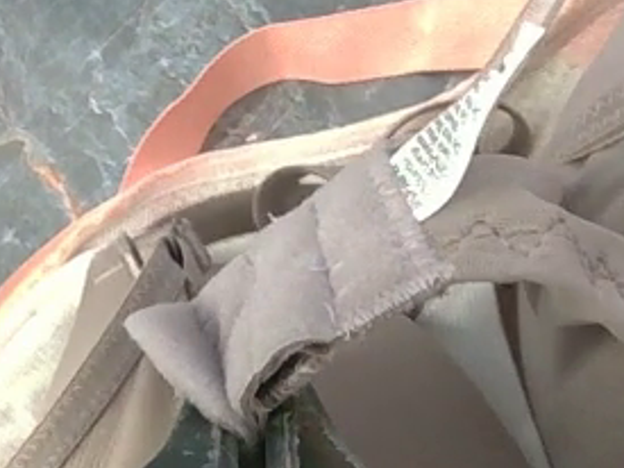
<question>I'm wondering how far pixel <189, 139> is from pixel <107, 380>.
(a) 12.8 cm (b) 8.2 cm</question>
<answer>(a)</answer>
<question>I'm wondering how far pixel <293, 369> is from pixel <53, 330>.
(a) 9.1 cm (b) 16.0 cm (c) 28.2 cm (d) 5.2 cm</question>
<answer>(b)</answer>
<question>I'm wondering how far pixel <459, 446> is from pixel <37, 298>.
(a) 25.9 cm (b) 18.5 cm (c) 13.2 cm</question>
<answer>(c)</answer>
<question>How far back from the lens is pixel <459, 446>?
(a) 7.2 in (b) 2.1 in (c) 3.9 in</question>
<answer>(a)</answer>
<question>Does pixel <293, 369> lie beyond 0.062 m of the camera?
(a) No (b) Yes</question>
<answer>(b)</answer>
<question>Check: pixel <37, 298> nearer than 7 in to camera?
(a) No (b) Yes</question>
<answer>(a)</answer>
